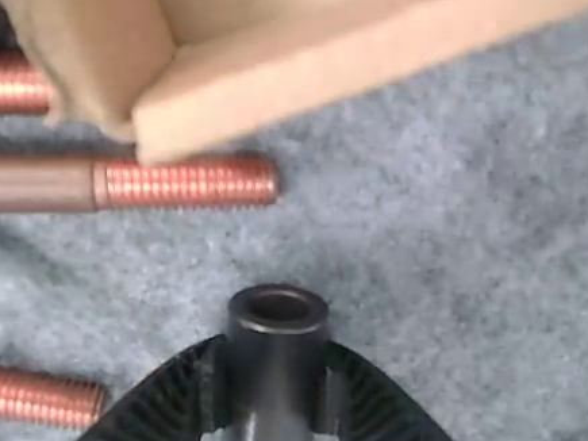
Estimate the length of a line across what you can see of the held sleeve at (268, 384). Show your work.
True size ~ 2.1 cm
Edges: (226, 380), (341, 391)
Size in pixels = sqrt((341 - 226)**2 + (391 - 380)**2) = 116 px
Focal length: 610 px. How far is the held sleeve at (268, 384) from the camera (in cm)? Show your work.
Distance from the camera = focal length * true size / size in pixels = 610 * 2.1 / 116 = 11.0 cm
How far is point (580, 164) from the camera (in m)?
0.112
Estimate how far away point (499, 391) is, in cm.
12.6
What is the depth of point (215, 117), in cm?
6.3
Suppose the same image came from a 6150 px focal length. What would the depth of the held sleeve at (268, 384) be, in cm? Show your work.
Distance from the camera = focal length * true size / size in pixels = 6150 * 2.1 / 116 = 111.3 cm
